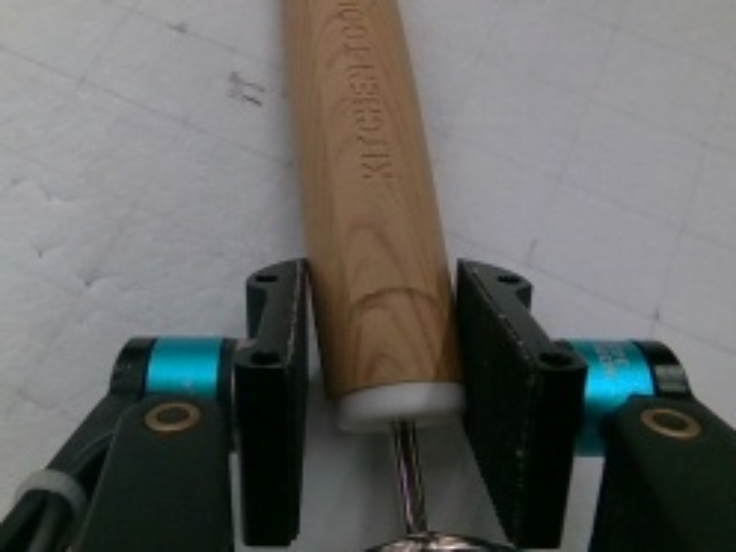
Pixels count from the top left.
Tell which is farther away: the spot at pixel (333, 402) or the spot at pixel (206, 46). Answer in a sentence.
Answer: The more distant is the spot at pixel (206, 46).
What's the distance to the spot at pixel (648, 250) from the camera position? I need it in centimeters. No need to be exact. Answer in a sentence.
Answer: The spot at pixel (648, 250) sits about 12 cm away.
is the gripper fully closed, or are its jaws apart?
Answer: apart, partly open
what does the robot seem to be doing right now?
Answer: grasping a kitchen tool by its handle
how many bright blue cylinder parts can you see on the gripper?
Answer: two
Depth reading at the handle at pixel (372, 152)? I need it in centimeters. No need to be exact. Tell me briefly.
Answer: About 10 cm from the camera.
